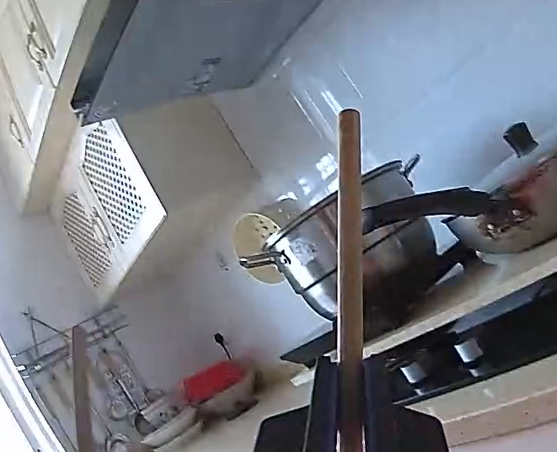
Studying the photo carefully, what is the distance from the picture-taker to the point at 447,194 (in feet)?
1.663

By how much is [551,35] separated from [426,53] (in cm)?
26.2

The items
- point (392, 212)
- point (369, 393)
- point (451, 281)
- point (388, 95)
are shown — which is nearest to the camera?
point (369, 393)

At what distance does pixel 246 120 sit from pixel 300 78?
0.233m

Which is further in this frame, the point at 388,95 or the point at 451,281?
the point at 388,95

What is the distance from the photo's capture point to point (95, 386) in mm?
1619

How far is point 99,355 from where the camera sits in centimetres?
167.6

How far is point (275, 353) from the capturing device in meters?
1.649

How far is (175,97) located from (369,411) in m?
1.159

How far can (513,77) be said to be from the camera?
865mm

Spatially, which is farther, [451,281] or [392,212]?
[451,281]

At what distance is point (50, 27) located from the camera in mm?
1149

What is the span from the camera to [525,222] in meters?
0.549

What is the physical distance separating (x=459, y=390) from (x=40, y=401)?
55.92 inches

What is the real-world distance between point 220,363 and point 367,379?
164.7 centimetres

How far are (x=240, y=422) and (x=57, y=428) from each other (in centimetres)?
66.6

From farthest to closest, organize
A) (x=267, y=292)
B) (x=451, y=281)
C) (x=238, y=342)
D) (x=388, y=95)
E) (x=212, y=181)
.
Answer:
(x=238, y=342), (x=267, y=292), (x=212, y=181), (x=388, y=95), (x=451, y=281)

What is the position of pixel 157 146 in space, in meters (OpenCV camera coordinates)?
(-0.310, -0.203, 1.295)

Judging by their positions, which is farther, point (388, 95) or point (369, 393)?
point (388, 95)

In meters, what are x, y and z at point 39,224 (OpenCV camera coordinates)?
(-0.890, -0.011, 1.778)

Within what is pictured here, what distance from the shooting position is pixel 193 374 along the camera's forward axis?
180.7cm

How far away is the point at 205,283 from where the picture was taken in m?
1.777

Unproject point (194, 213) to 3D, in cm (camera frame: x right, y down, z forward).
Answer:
(-22.1, -3.4, 135.1)
